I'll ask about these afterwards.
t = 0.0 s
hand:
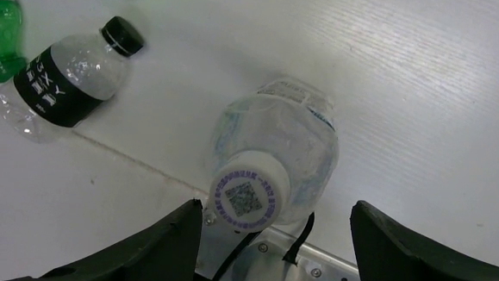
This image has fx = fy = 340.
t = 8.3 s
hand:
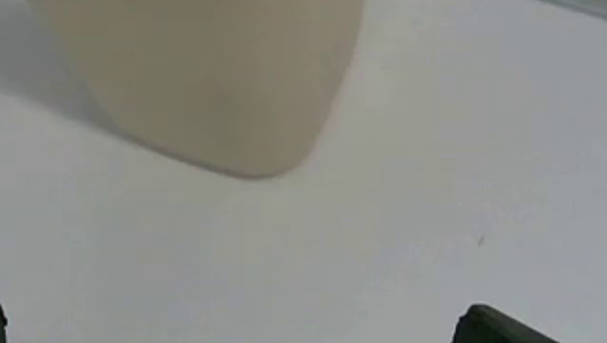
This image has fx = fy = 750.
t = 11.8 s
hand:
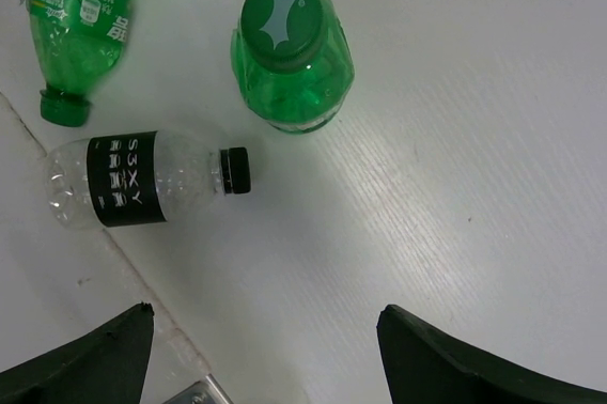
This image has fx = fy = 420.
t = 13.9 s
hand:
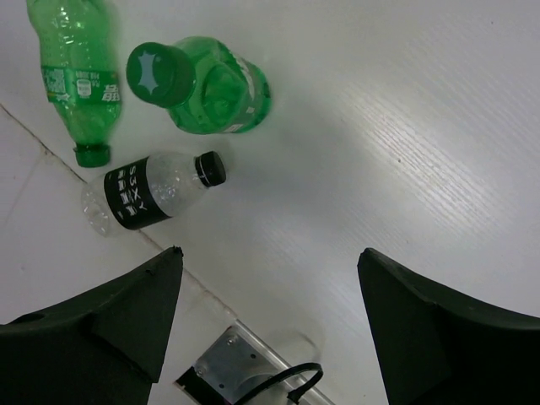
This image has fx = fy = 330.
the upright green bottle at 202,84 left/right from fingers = left 38 mm
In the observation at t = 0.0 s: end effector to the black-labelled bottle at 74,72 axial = 154 mm
